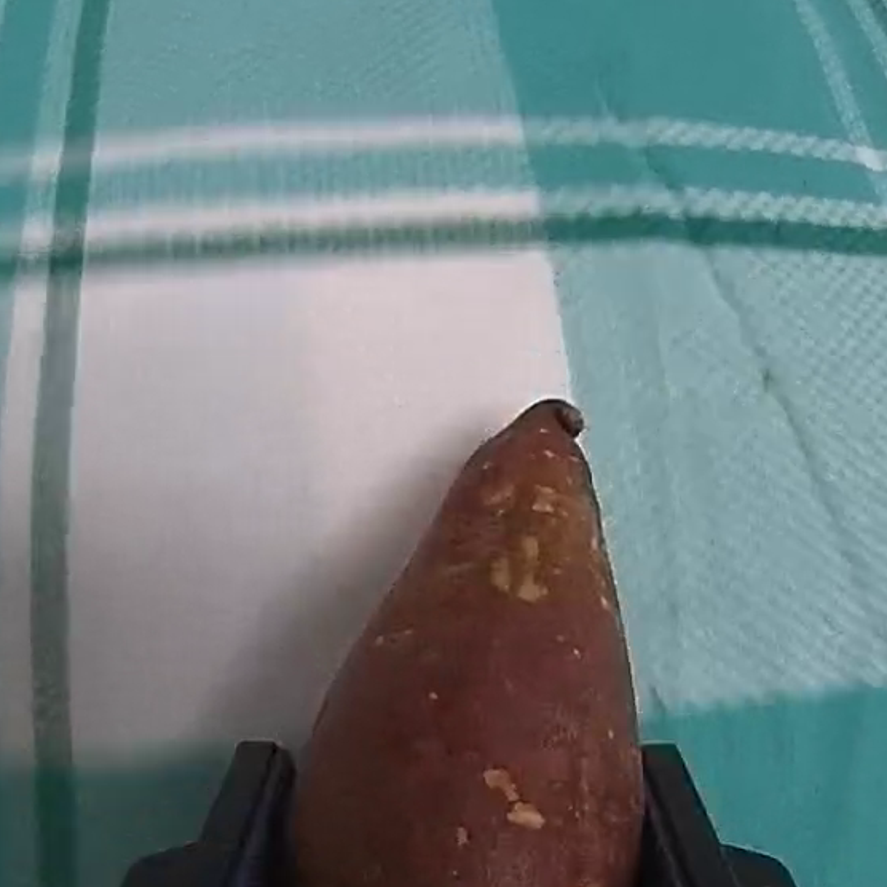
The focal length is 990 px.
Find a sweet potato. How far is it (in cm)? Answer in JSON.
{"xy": [468, 784], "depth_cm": 9.2}
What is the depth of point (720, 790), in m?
0.132
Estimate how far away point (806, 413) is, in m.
0.154
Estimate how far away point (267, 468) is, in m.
0.142
